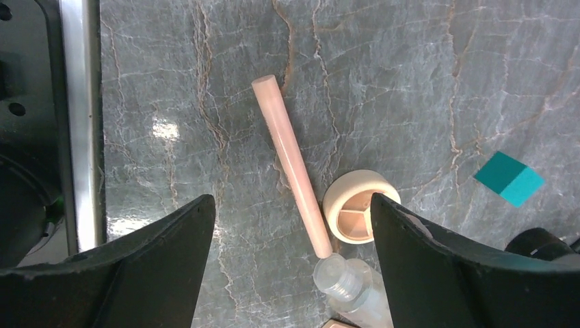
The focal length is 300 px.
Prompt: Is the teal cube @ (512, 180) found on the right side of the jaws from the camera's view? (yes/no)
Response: Yes

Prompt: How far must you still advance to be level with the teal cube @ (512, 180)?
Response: 3.2 centimeters

